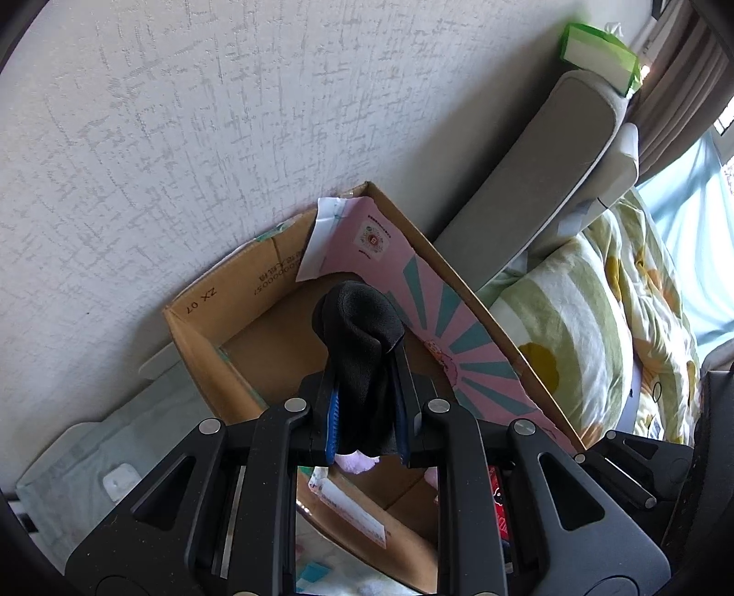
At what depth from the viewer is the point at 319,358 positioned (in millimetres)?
252

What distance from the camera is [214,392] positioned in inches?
5.42

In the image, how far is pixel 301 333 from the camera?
25.8cm

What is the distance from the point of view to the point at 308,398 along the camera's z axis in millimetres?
83

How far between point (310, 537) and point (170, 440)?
0.162 metres

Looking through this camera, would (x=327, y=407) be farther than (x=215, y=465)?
Yes

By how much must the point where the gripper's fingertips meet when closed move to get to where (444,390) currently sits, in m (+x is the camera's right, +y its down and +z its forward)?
(0.073, 0.051, 0.114)

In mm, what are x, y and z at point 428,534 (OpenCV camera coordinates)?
(64, 242, 207)

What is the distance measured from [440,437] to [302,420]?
37 mm

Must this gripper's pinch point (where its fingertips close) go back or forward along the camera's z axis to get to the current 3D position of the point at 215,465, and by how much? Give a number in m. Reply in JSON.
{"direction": "back", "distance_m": 0.079}

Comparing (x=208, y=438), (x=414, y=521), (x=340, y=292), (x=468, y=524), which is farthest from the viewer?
(x=414, y=521)

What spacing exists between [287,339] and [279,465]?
0.683ft

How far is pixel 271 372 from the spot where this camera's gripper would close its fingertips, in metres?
0.143

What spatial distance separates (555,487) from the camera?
4.6cm

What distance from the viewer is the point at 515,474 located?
5.2cm

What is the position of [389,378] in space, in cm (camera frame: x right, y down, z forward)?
(0.8, 2.7, 9.2)

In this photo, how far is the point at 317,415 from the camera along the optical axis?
7.3 cm

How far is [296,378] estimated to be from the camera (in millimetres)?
242

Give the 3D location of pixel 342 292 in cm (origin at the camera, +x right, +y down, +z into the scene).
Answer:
(-0.8, -0.2, 10.4)

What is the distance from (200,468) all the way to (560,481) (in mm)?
87

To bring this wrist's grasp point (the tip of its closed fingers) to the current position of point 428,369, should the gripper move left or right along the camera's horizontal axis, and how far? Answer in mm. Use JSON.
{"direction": "right", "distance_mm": 58}

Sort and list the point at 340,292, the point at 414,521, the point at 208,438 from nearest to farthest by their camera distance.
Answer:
the point at 208,438, the point at 340,292, the point at 414,521

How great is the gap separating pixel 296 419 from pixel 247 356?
196 mm

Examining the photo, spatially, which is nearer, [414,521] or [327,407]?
[327,407]

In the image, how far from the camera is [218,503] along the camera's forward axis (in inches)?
1.85

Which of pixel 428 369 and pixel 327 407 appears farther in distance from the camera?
pixel 428 369

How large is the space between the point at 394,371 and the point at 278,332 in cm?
18.7
